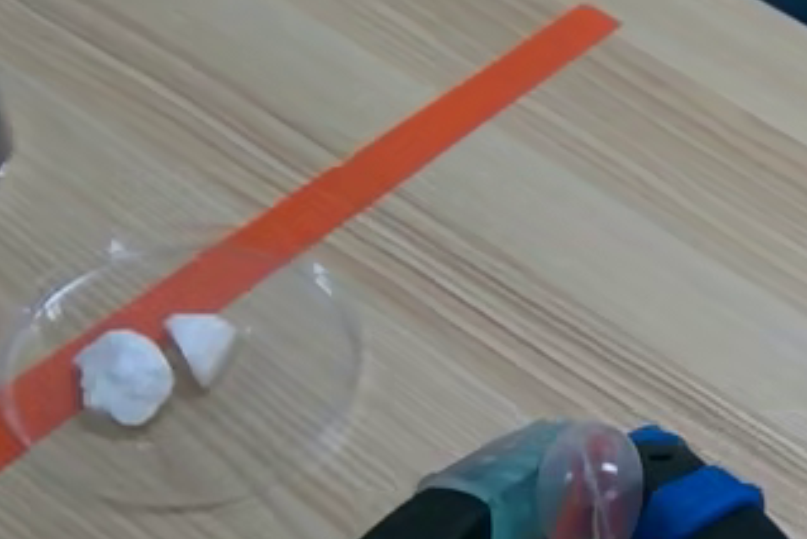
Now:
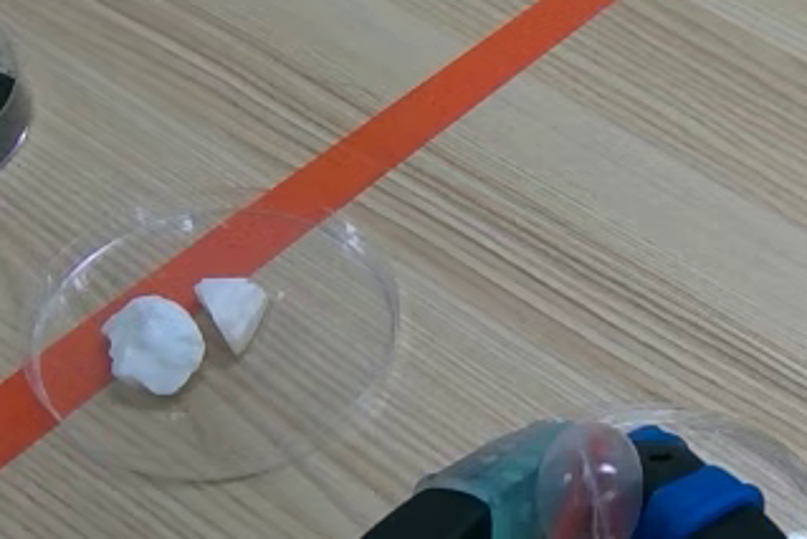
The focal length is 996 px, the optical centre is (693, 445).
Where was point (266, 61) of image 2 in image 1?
[243, 103]
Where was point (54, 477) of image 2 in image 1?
[21, 500]
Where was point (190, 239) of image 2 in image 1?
[163, 274]
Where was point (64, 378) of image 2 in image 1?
[35, 406]
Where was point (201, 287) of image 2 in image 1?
[171, 321]
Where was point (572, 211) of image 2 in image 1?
[533, 258]
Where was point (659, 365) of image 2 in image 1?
[609, 409]
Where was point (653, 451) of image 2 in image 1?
on the gripper
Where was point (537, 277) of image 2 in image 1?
[496, 320]
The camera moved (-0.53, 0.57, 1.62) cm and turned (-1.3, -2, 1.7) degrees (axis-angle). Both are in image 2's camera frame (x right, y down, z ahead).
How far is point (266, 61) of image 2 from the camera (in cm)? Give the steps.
Same point in image 1: (243, 103)
Lens distortion: small
Corrected for the turn = (243, 103) rotated by (1.3, 2, -1.7) degrees = (271, 96)
Parallax in y = 96 − 61 = 35 px
Pixels from centre = 96 − 445 = -349 px
Depth = (focal length × move down − pixels from centre × move ahead) / parallax = (996 × 0.57 − (-349) × 1.62) / 35 = (567.72 − (-565.38)) / 35 = 1133.1 / 35 = 32.4 cm
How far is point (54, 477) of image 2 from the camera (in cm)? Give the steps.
Same point in image 1: (21, 500)
Lens distortion: too large to triangulate
Depth by eye ≈ 23.6 cm
